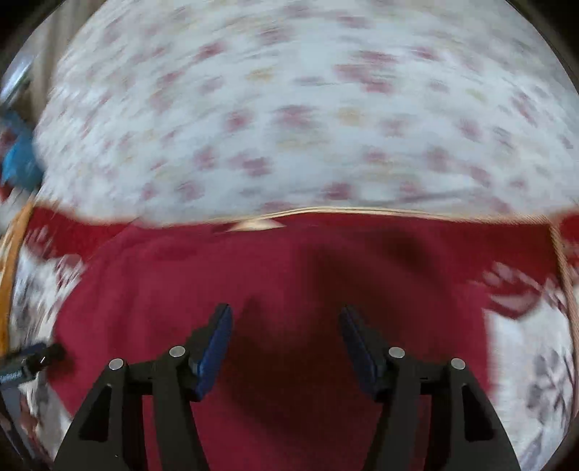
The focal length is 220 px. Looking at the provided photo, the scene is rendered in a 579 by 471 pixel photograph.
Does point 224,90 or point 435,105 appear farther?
point 224,90

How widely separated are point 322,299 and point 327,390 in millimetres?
62

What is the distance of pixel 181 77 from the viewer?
0.20 meters

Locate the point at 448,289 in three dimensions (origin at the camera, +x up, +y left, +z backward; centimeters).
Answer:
(-3.1, -12.7, -13.7)

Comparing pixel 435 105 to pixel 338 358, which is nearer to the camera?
pixel 338 358

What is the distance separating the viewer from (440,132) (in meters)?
0.17

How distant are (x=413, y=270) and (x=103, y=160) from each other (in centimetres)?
46.6

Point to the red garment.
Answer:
[289, 261]

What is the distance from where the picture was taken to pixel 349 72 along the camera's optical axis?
17.2 cm

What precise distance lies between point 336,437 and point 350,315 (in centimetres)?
7.7

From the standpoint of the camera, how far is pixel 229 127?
0.22 metres

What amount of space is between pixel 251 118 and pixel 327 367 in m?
0.24

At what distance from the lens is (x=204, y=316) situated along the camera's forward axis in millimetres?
163

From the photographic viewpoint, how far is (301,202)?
0.25 m

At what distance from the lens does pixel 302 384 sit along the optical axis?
0.12m

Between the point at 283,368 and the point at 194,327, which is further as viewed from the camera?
the point at 194,327

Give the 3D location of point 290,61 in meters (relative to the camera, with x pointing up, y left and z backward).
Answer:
(0.202, -0.006, -0.176)

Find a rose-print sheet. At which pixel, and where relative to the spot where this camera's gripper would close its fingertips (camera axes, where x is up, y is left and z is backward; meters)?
(289, 108), offset (0.183, -0.003, -0.068)

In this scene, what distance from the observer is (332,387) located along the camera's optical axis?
11.3cm
